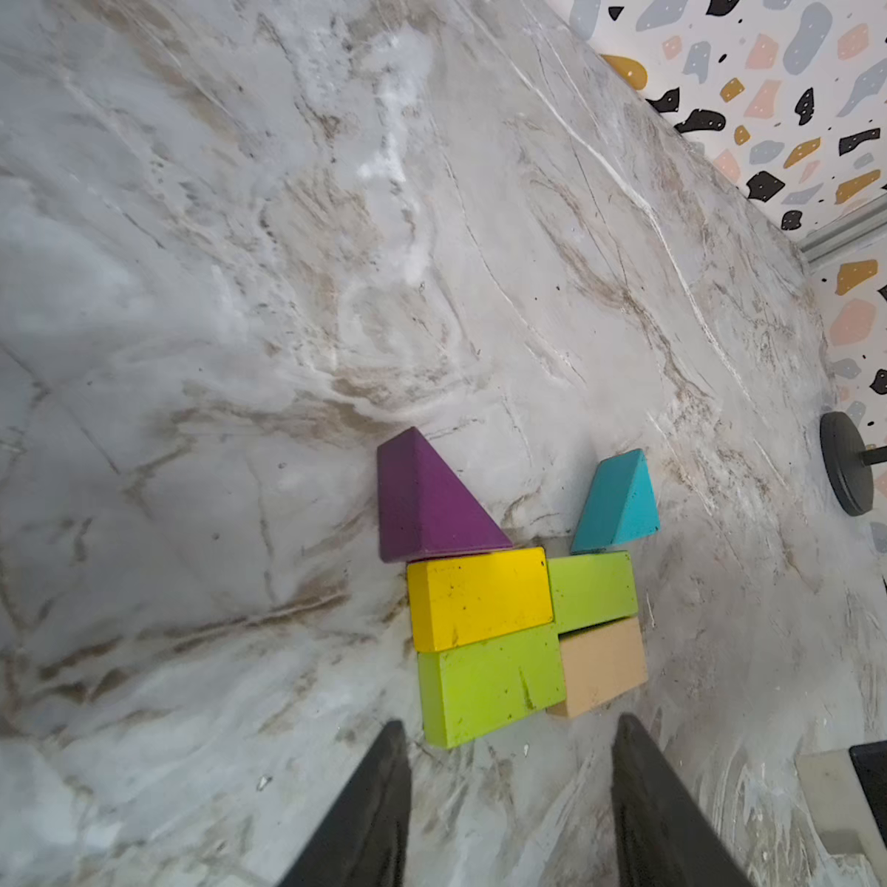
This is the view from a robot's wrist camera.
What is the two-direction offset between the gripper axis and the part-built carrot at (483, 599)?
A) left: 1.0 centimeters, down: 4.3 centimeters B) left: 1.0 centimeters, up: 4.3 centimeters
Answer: A
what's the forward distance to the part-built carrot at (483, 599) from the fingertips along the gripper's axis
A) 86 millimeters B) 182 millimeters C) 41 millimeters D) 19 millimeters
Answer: A
